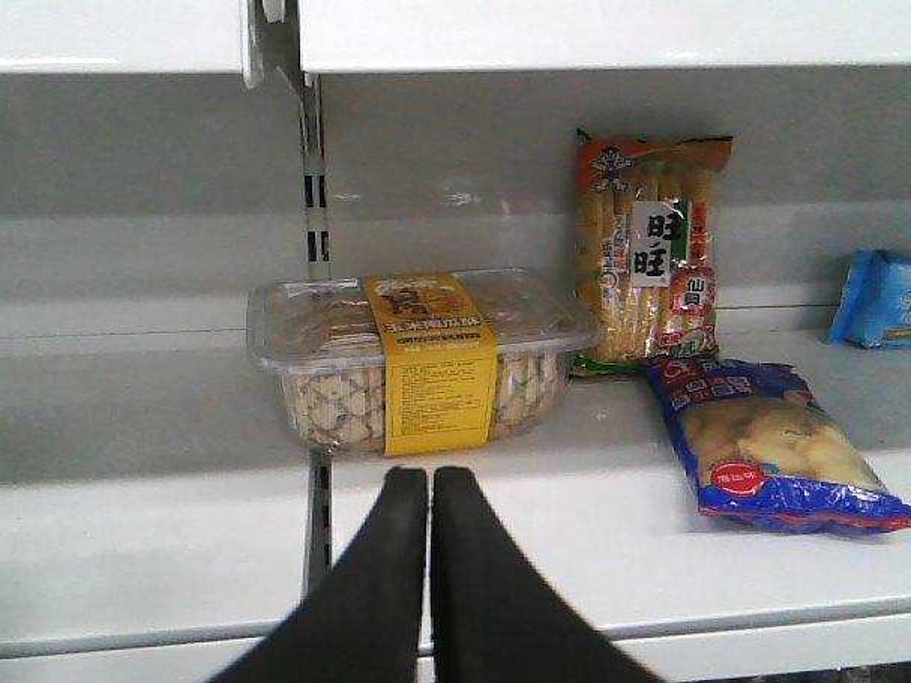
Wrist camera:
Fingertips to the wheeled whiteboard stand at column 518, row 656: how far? The wheeled whiteboard stand at column 518, row 656 is 2.1 inches away.
